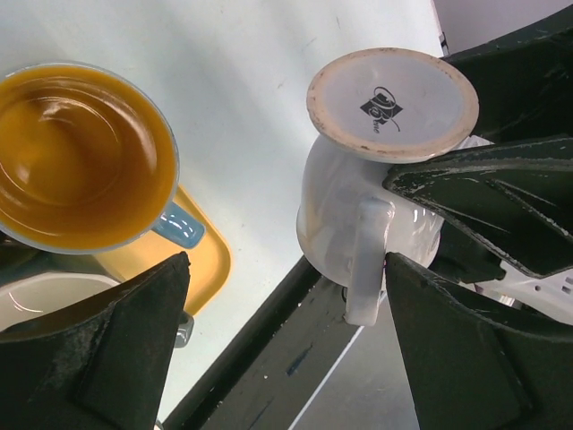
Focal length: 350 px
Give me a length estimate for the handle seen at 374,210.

Approximately 56 millimeters.

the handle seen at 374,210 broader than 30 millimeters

No

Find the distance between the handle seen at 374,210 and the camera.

Estimated at 140 millimeters.

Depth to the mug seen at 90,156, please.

Close to 247 millimeters.

